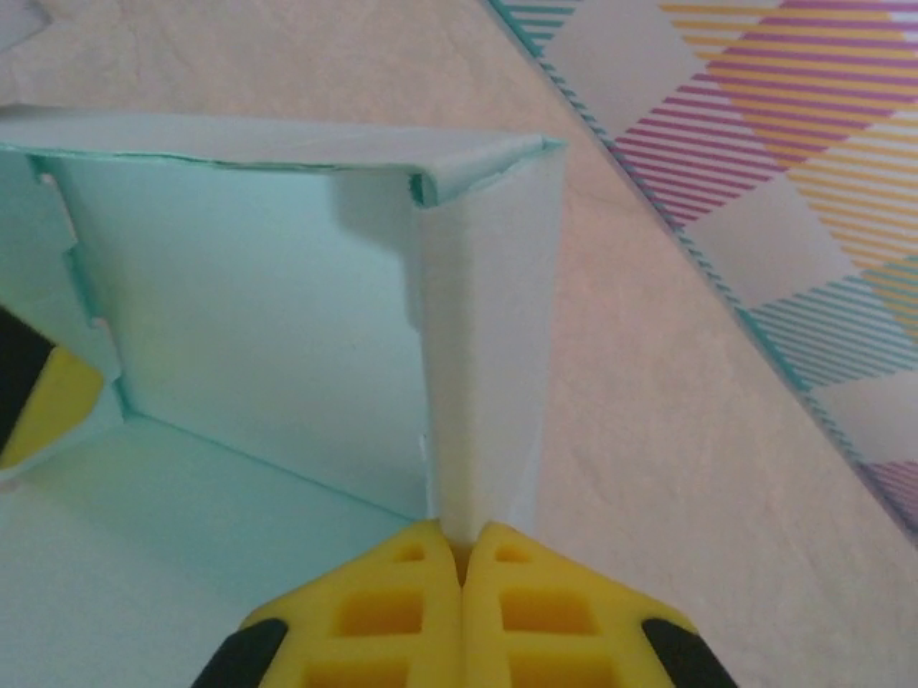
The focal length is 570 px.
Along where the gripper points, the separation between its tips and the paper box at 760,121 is three hundred twenty millimetres.
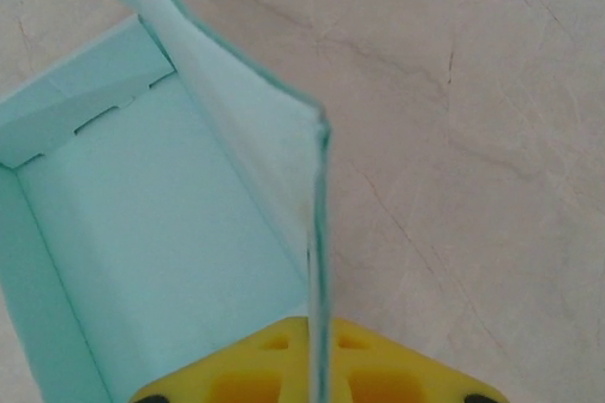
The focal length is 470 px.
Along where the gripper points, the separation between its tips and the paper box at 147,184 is one hundred thirty-five millimetres.
